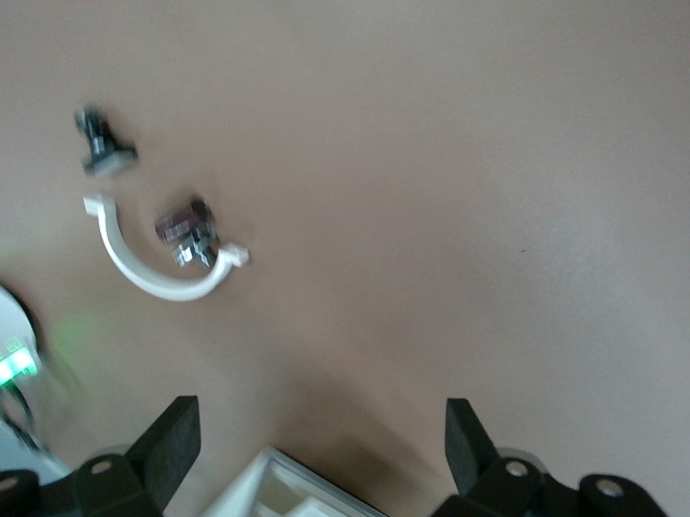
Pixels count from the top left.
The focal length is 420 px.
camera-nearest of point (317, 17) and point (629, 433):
point (317, 17)
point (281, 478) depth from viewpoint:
62.5cm
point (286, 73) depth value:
39.9cm
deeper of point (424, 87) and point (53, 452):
point (53, 452)
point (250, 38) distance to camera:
39.1cm
